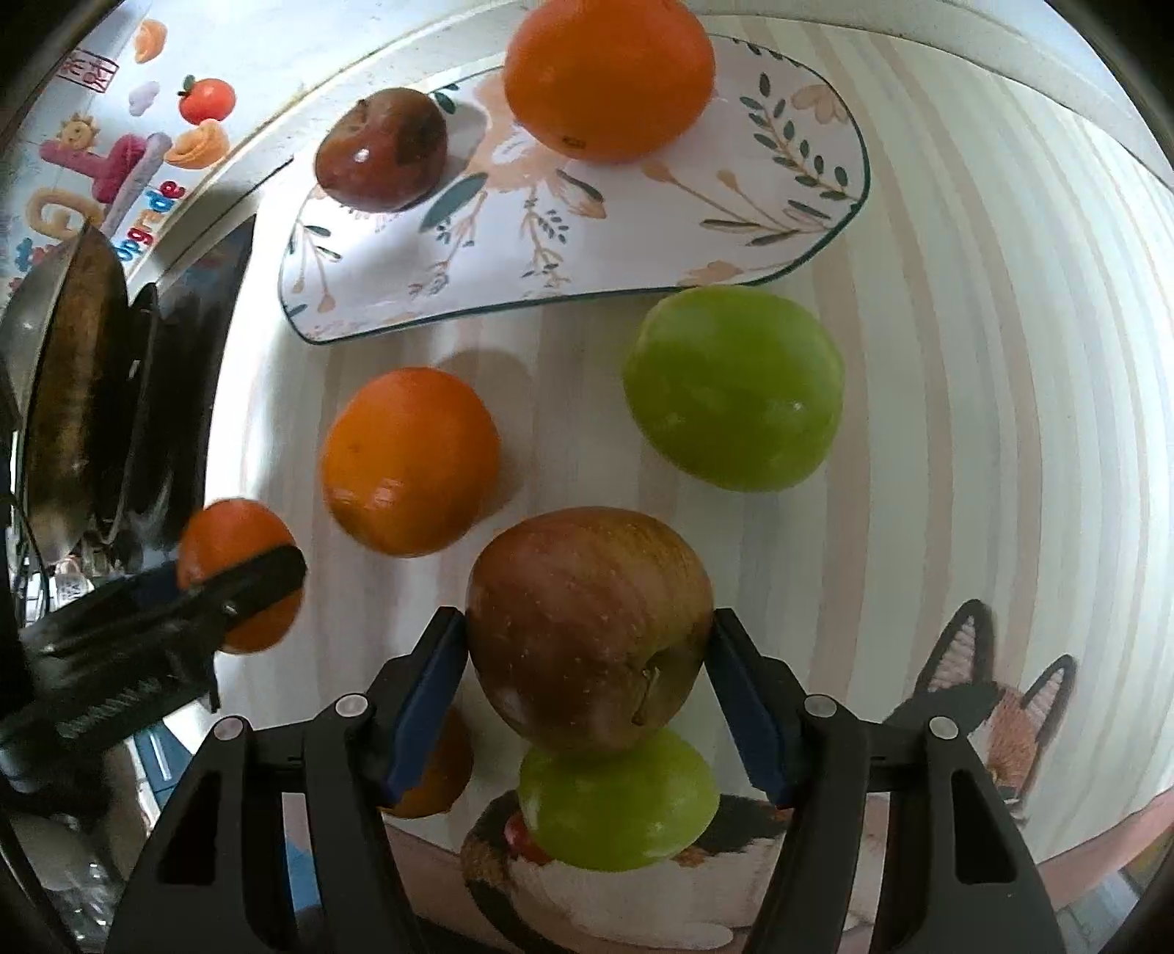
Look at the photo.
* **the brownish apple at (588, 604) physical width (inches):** 2.2
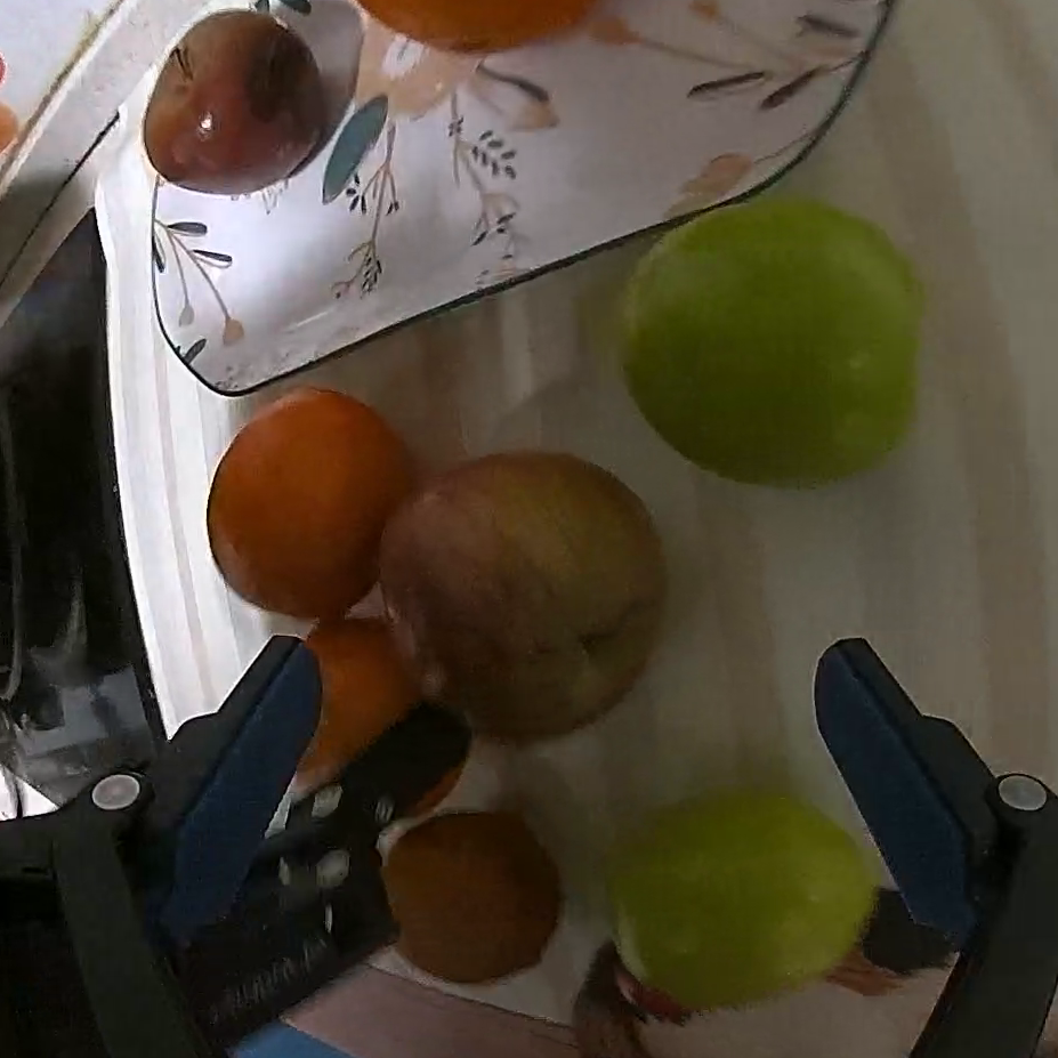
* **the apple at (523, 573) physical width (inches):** 2.4
